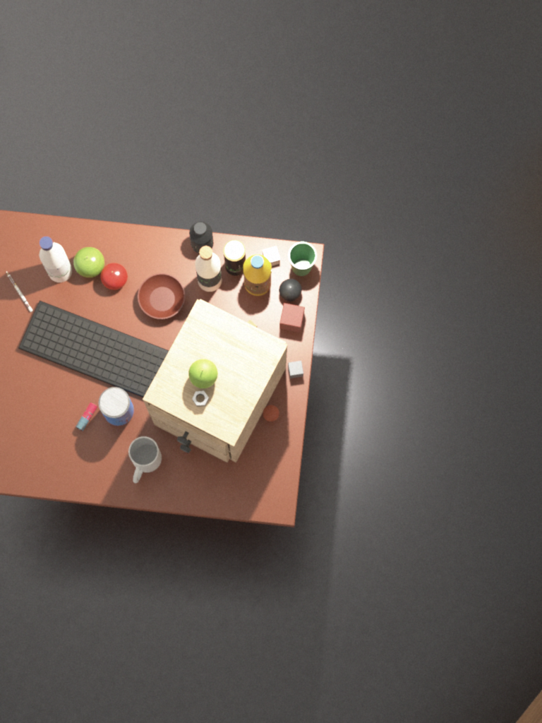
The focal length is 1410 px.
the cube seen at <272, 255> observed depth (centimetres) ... 348
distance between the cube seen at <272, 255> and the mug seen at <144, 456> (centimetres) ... 58
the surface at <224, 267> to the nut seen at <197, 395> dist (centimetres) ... 46
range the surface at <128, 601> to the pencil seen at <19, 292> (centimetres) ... 109
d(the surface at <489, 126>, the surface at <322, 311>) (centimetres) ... 80
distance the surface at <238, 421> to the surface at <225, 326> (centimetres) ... 22
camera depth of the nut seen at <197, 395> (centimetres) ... 317
